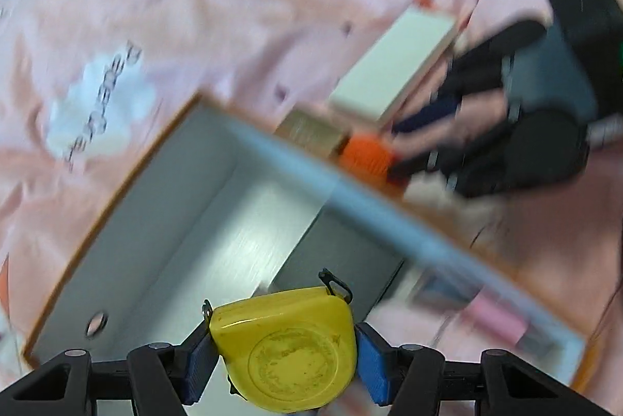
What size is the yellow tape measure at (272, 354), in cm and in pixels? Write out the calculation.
Physical size ≈ 4.5 cm
Edges: (226, 369), (354, 329)
Apparent size = √((354 - 226)² + (369 - 329)²) = 134 px
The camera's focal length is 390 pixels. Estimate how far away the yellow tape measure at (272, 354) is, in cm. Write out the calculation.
Distance = focal length · physical size / apparent size = 390 · 4.5 / 134 = 13.1 cm
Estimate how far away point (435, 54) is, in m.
0.294
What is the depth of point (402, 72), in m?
0.292
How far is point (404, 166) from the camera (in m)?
0.221
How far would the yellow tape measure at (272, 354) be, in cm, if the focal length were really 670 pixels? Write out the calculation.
Distance = focal length · physical size / apparent size = 670 · 4.5 / 134 = 22.5 cm
